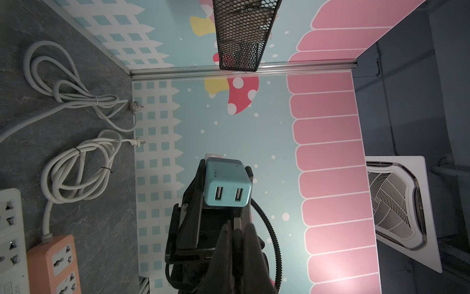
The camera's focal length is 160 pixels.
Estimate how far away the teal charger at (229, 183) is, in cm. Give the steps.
True span ≈ 4.3 cm
Edge pixels: (204, 181), (252, 185)
Span in pixels = √((252 − 204)² + (185 − 181)²) = 48 px
Distance from the camera = focal length × true span / span in pixels = 160 × 4.3 / 48 = 14.3 cm
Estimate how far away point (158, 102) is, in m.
0.68
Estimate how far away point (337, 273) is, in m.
0.65
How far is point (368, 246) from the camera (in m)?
0.67
